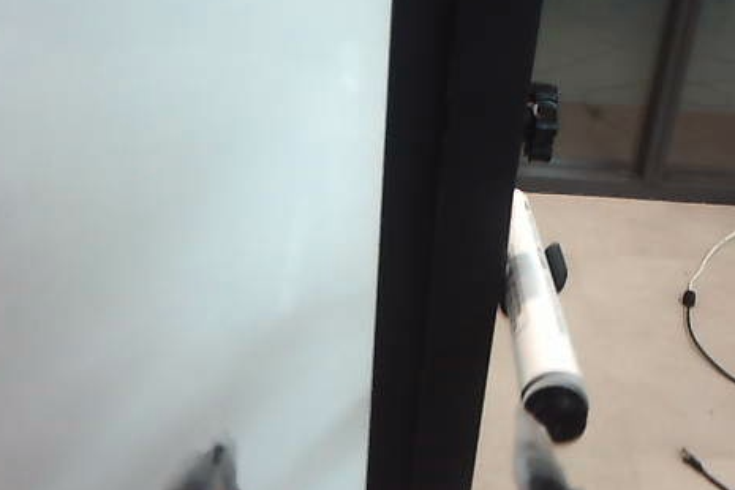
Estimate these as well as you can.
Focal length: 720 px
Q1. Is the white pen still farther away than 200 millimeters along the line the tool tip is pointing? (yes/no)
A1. No

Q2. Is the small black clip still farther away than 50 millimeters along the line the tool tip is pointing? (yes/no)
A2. Yes

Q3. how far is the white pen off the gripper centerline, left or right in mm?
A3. Right 32 millimeters

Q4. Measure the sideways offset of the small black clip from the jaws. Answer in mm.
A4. Right 33 millimeters

